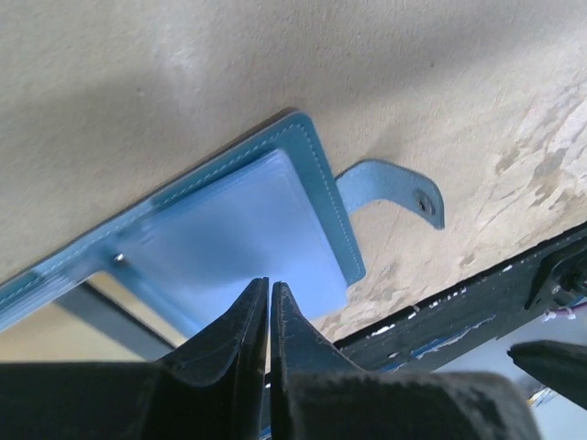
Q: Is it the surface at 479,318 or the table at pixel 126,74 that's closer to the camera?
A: the table at pixel 126,74
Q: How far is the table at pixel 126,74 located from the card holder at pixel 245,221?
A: approximately 0.06m
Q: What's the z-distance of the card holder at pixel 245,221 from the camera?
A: approximately 0.14m
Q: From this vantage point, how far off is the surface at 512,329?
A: approximately 0.39m
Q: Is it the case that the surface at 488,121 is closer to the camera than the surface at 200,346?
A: no
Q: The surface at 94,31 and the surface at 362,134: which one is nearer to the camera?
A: the surface at 94,31
